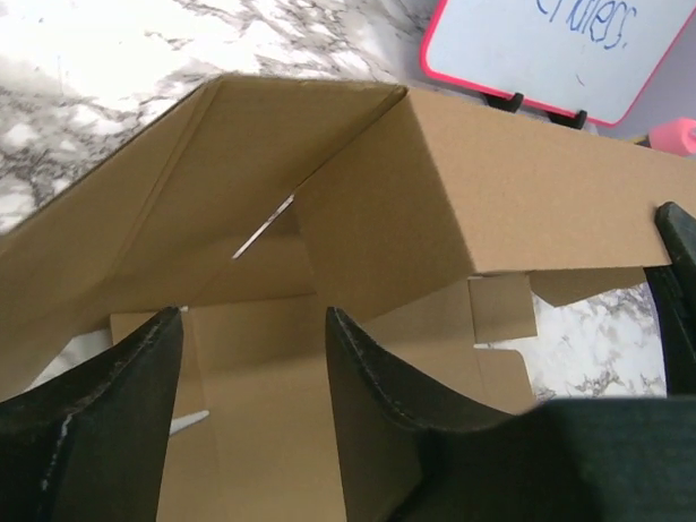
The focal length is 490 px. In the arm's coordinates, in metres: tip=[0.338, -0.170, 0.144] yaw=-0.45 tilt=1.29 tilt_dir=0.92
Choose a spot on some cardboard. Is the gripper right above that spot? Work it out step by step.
Cardboard: at (470, 205)
Spot straight below the gripper: (119, 367)
Offset right in the picture ≈ 0.039 m
Offset up in the picture ≈ 0.027 m
Picture right, in the arm's axes = (cos(yaw), sin(yaw)) = (cos(-0.45), sin(-0.45)) = (0.900, -0.435)
Picture up, in the arm's axes = (-sin(yaw), cos(yaw)) = (0.435, 0.900)
Move = offset right × picture right + offset up × picture up = 0.039 × (0.900, -0.435) + 0.027 × (0.435, 0.900) = (0.047, 0.007) m
New position = tip + move = (0.338, -0.170) + (0.047, 0.007) = (0.385, -0.163) m
Length of the move = √(0.047² + 0.007²) = 0.048 m
Lined up (within 0.02 m)? 0.048 ≥ 0.02, so no
